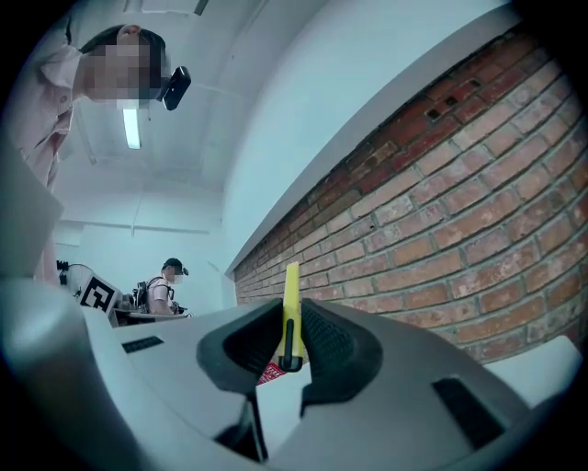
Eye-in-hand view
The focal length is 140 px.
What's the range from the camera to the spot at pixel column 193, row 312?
1.471 m
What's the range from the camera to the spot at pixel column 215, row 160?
1.971 m
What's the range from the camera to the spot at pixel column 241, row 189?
1.182 m
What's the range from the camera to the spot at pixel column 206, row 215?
2.172 m
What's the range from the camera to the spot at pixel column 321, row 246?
0.553 m
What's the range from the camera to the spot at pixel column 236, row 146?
1.797 m
